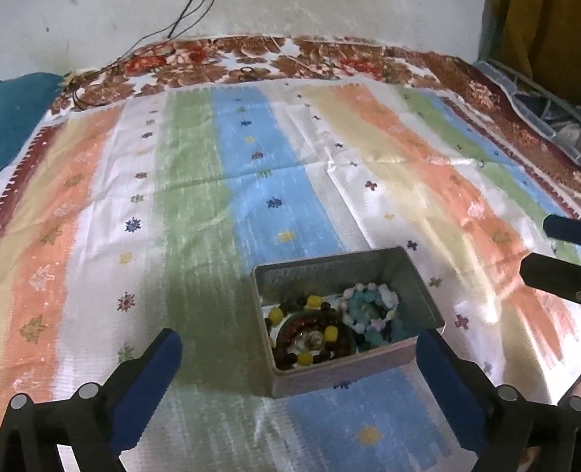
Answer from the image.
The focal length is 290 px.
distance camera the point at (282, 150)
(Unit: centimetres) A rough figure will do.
46 cm.

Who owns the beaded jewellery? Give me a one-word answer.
Unknown

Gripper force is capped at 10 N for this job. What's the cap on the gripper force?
10 N

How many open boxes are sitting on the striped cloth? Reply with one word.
One

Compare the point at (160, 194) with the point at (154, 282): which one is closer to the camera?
The point at (154, 282).

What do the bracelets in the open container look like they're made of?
They seem to be made of small beads strung together.

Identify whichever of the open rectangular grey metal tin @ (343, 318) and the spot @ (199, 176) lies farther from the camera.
The spot @ (199, 176).

